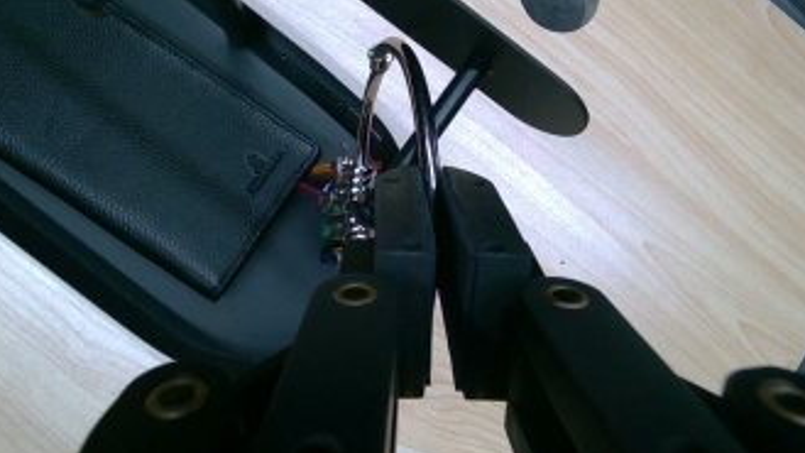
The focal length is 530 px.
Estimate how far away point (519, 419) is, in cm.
7.5
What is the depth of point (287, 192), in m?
0.265
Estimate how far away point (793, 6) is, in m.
1.088
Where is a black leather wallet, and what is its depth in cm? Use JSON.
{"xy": [67, 89], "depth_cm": 25.5}
